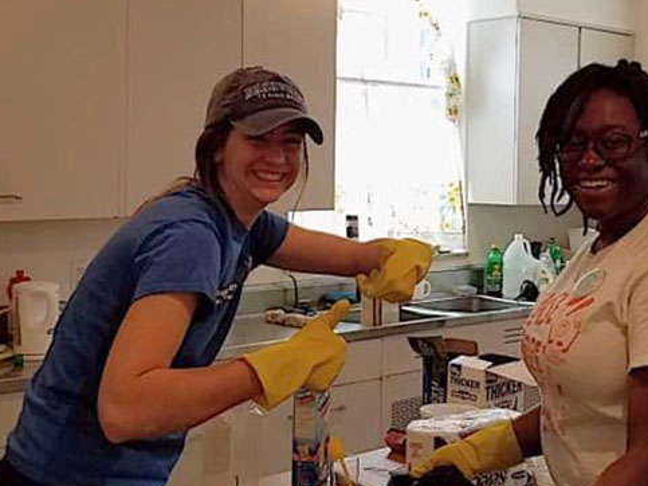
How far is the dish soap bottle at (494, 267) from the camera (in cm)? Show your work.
Edge pixels: (494, 245), (493, 296)
Real size ≈ 25.2 cm
Size in pixels = sqrt((494 - 493)^2 + (296 - 245)^2) = 51 px
Focal length ≈ 1030 px
Distance = focal length * real size / size in pixels = 1030 * 25.2 / 51 = 508.9 cm
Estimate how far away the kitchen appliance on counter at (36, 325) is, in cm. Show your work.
Edge pixels: (35, 280), (35, 360)
Real size ≈ 25.3 cm
Size in pixels = 360 - 280 = 80 px
Distance = focal length * real size / size in pixels = 1030 * 25.3 / 80 = 325.7 cm
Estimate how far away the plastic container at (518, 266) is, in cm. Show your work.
Edge pixels: (517, 233), (515, 298)
Real size ≈ 31.6 cm
Size in pixels = sqrt((517 - 515)^2 + (298 - 233)^2) = 65 px
Distance = focal length * real size / size in pixels = 1030 * 31.6 / 65 = 500.7 cm
